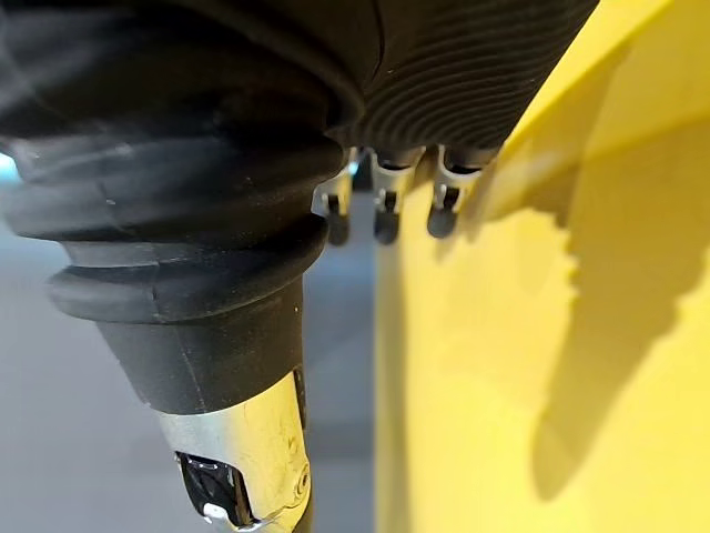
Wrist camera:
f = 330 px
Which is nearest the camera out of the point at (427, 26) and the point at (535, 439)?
point at (427, 26)
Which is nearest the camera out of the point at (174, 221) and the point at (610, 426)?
point at (174, 221)
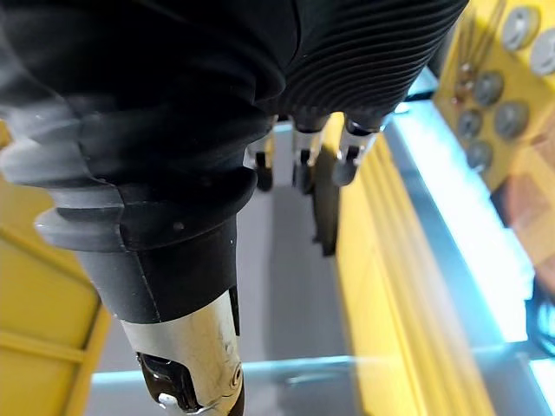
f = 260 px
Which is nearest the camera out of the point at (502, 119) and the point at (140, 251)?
point at (140, 251)
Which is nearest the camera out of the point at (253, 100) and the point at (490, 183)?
point at (253, 100)
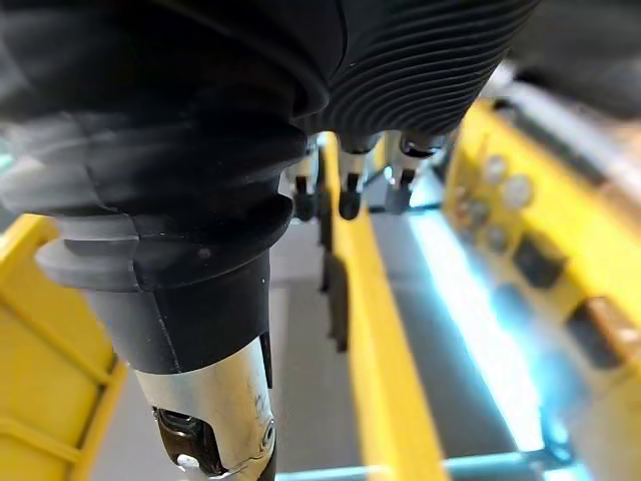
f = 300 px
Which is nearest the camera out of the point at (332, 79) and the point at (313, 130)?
point at (332, 79)
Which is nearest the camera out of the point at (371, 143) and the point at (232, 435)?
point at (232, 435)
